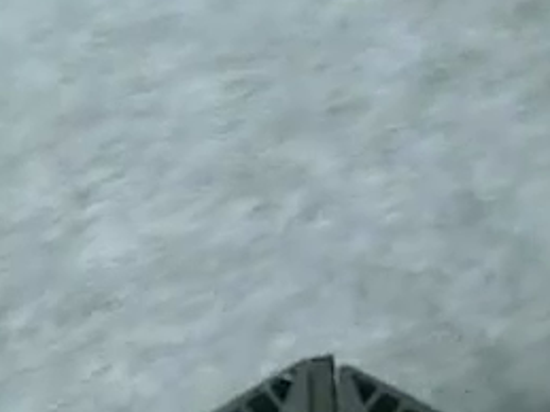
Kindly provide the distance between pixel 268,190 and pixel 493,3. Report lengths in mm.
approx 93 mm
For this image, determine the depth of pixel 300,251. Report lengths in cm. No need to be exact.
24 cm or so.
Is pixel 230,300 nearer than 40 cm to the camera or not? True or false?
True.
